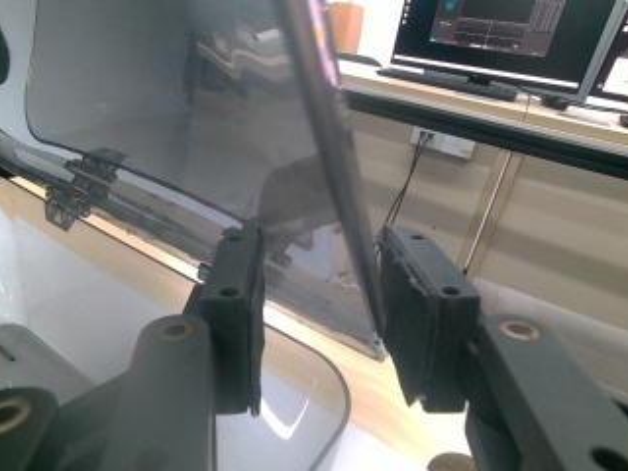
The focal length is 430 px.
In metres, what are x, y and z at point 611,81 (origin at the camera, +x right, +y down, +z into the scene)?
(0.857, -0.446, 1.282)

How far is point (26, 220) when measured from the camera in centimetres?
21.8

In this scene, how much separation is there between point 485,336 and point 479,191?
1255 millimetres

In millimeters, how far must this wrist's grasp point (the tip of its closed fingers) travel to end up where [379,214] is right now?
1289

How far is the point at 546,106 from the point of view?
4.201 ft

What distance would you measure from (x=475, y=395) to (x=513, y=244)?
1.307 metres

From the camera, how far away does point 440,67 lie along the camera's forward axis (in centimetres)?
151.0

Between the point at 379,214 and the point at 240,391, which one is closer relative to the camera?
the point at 240,391

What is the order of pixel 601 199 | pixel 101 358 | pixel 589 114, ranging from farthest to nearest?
pixel 589 114 → pixel 601 199 → pixel 101 358

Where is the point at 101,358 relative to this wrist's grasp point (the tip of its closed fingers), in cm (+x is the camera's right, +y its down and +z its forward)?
(-12.5, 6.5, 12.7)

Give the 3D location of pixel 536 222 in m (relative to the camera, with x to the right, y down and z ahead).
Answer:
(0.610, -0.035, 1.209)

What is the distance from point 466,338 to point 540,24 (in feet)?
5.104

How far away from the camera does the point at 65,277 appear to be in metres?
0.222

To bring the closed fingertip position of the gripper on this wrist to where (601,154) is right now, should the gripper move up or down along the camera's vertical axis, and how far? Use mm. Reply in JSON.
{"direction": "up", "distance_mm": 148}

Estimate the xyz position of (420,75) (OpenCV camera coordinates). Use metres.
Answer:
(0.359, -0.541, 1.463)

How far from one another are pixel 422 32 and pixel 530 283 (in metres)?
0.906

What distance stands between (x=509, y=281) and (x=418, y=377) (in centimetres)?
135.3

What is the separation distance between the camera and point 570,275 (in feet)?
3.998

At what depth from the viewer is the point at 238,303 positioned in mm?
72

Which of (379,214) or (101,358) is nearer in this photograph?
(101,358)

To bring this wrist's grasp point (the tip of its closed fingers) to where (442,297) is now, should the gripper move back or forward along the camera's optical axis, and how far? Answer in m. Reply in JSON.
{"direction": "back", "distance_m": 0.040}

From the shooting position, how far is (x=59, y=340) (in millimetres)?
246

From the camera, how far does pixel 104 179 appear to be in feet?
0.520

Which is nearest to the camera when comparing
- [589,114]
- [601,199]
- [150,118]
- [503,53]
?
[150,118]

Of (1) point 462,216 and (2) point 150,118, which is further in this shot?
(1) point 462,216

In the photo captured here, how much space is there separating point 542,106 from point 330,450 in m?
1.387

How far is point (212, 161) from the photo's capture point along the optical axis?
0.100 m
